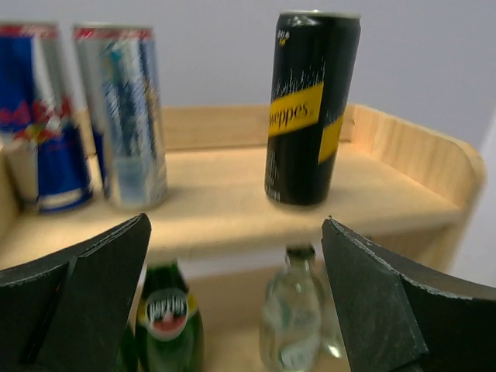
Projected onto the approach axis, the distance from the fingertips to the blue-and-silver can at (116, 54) comes to 108 mm.
The sideways correction needed to align the end effector with the blue-and-silver can at (116, 54) is 80 mm to the left.
The labelled bottle at (169, 325) appears at a camera distance of 275 mm.
